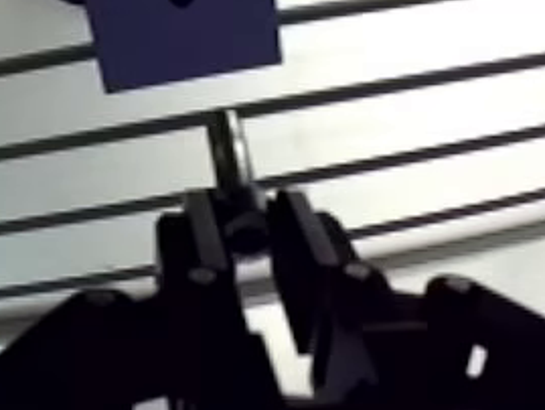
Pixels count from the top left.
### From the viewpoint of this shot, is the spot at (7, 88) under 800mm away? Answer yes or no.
Yes.

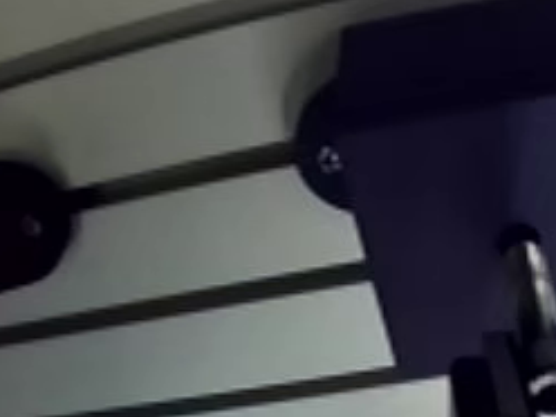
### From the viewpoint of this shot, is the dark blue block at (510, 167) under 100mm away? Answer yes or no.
No.

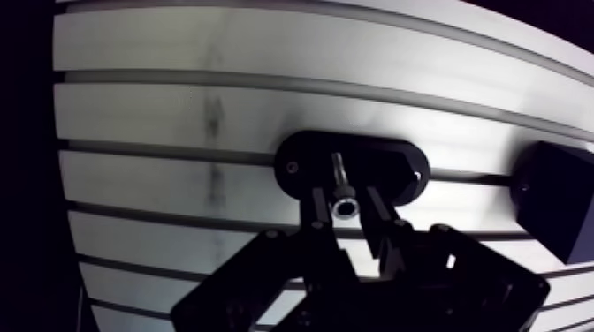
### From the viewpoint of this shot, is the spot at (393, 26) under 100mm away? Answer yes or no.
No.

